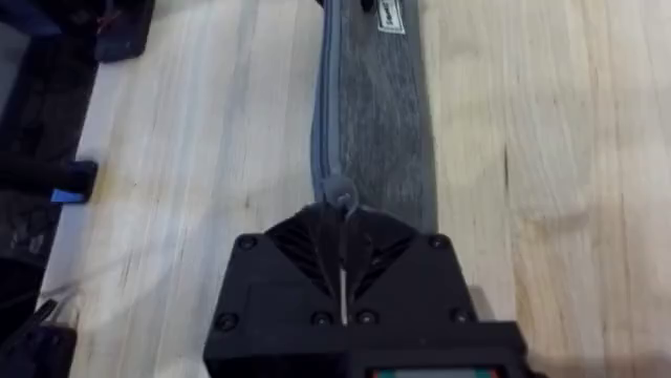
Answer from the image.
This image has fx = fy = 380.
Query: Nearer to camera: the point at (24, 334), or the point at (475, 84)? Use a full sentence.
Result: Checking the point at (24, 334) against the point at (475, 84), the one with less depth is the point at (475, 84).
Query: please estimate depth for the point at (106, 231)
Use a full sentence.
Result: The estimated depth of the point at (106, 231) from the camera is 38.6 cm.
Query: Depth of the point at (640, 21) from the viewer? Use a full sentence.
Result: The photo places the point at (640, 21) at a depth of 26.3 cm.
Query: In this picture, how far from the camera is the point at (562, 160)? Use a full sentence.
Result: The distance from the camera to the point at (562, 160) is 25.7 cm.
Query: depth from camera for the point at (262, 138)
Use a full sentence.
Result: The camera sees the point at (262, 138) at a depth of 34.9 cm.
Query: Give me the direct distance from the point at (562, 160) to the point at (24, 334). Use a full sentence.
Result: Taking depth into account, the point at (562, 160) and the point at (24, 334) are 48.5 cm apart.
